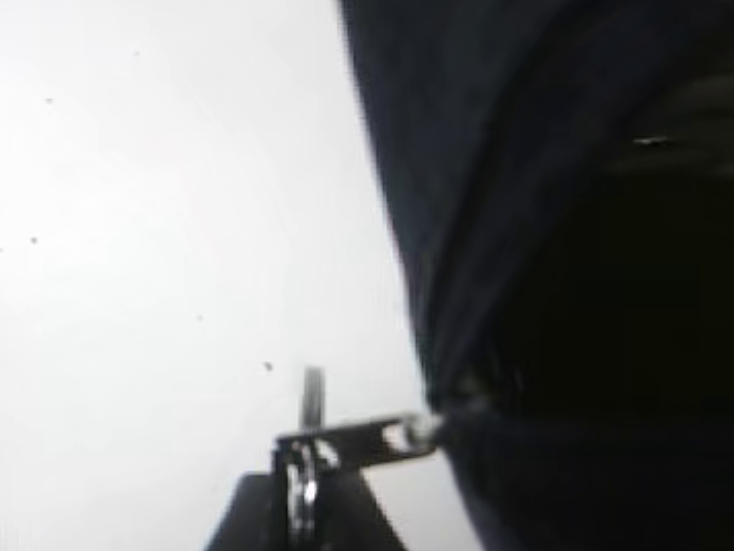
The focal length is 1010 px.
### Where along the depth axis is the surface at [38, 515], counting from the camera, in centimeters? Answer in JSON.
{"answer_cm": 23.3}

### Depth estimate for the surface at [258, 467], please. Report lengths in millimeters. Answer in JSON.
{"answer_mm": 224}

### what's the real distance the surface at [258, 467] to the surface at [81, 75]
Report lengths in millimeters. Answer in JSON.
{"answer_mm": 150}

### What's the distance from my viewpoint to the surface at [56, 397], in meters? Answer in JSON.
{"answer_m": 0.249}

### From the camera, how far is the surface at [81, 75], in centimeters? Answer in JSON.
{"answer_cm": 31.0}

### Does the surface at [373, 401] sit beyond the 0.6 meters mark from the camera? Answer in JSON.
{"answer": false}

